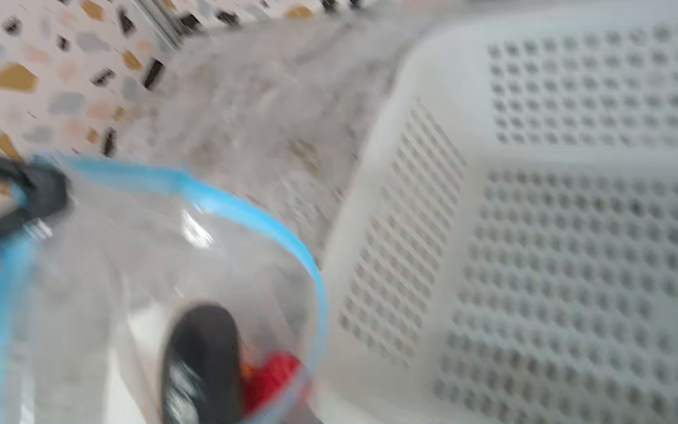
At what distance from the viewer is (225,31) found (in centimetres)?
71.7

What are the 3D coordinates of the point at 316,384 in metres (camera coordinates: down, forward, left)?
(0.085, 0.241, 0.015)

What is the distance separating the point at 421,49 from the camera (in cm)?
33.3

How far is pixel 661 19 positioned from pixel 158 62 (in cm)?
72.1

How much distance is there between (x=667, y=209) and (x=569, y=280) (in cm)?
7.0

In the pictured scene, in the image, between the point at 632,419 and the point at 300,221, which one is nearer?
the point at 632,419

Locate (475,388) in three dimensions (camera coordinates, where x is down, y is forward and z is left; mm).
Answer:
(106, 317, -83)

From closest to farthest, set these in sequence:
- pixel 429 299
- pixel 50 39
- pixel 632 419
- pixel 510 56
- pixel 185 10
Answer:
1. pixel 632 419
2. pixel 510 56
3. pixel 429 299
4. pixel 50 39
5. pixel 185 10

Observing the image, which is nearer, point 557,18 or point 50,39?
point 557,18

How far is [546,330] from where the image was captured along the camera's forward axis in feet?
1.05

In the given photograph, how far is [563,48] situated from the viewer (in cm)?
30.3

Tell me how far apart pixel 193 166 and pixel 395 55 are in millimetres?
272

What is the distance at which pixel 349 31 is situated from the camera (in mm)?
553

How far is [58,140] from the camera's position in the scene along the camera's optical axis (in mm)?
637

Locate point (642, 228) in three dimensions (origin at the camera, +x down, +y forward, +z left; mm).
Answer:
(9, 331, -186)

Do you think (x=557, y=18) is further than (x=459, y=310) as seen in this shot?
No

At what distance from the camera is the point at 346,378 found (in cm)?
26.7

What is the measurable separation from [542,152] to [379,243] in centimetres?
14.8

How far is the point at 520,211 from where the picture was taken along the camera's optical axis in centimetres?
36.4

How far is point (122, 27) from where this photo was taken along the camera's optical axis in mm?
696

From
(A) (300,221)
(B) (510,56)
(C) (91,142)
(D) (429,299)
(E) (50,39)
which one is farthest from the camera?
(C) (91,142)

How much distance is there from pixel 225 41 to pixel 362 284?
51.7 centimetres

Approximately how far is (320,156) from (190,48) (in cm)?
39.0
